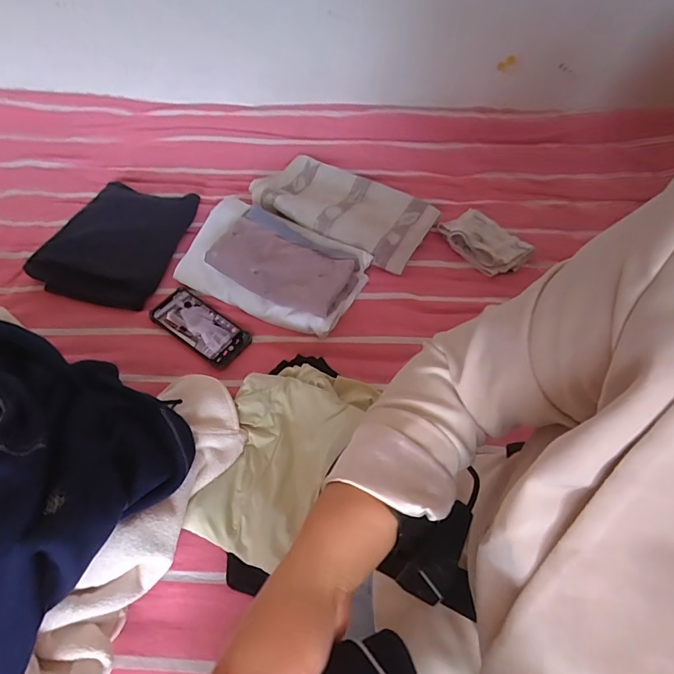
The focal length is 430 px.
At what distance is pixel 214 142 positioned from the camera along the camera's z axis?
3.367 ft

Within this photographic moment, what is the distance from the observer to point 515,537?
22.9 centimetres

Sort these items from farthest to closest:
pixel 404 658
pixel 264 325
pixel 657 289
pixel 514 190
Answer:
pixel 514 190
pixel 264 325
pixel 404 658
pixel 657 289

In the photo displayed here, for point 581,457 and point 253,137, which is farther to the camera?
point 253,137

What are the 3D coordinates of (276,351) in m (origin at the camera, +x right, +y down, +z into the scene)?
(-0.098, 0.025, 0.693)

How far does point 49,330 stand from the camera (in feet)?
2.305

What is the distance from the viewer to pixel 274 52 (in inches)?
41.67

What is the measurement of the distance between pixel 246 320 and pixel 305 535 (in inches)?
19.93

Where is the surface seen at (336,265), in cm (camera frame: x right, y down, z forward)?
(-0.3, -11.8, 74.7)

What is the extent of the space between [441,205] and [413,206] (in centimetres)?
6.9

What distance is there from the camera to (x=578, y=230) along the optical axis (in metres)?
0.857

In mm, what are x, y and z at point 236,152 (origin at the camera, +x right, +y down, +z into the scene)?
(-235, -422, 1031)

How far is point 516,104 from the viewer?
1011mm

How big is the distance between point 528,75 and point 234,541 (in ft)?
3.357

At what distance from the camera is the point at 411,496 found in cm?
27.1

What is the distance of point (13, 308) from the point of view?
28.71 inches

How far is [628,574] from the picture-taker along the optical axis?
0.600 feet

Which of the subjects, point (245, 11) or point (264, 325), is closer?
point (264, 325)

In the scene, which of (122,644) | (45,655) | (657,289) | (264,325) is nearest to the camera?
(657,289)

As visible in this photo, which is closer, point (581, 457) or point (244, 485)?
point (581, 457)

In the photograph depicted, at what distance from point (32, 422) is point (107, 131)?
3.033 feet

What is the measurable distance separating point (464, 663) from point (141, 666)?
0.346 meters

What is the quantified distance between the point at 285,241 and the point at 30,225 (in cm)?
53.2
